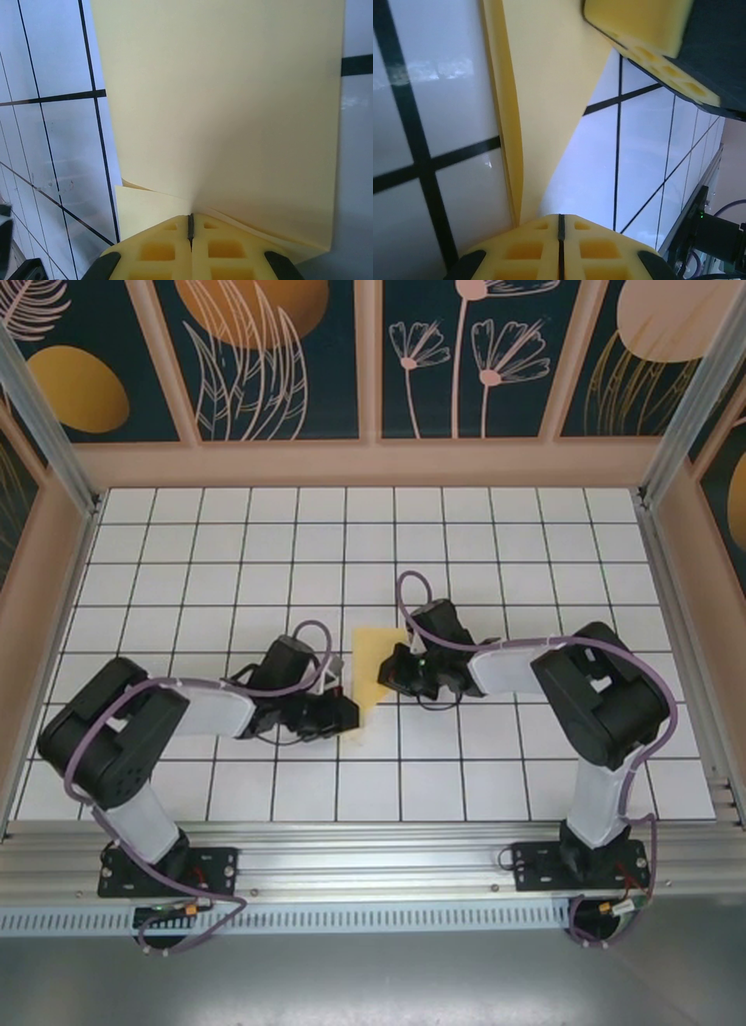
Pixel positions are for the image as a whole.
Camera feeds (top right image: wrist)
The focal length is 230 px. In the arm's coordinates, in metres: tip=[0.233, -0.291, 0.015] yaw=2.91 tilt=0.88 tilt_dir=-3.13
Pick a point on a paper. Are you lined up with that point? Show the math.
Paper: at (548, 87)
Where the gripper would land if lowered vertically: (546, 217)
Gap right in the picture ≈ 0.000 m
Gap up in the picture ≈ 0.055 m
Picture right, in the arm's axes = (cos(yaw), sin(yaw)) = (cos(2.91), sin(2.91)) = (-0.973, 0.230)
Picture up, in the arm's axes = (-sin(yaw), cos(yaw)) = (-0.230, -0.973)
Move = gap right · picture right + gap up · picture up = 0.000 · (-0.973, 0.230) + 0.055 · (-0.230, -0.973) = (-0.013, -0.054) m
Target = tip + move = (0.233, -0.291) + (-0.013, -0.054) = (0.220, -0.345) m
Distance to move = √((-0.013)² + (-0.054)²) = 0.056 m
Lined up (within 0.02 m)? 0.056 ≥ 0.02, so no
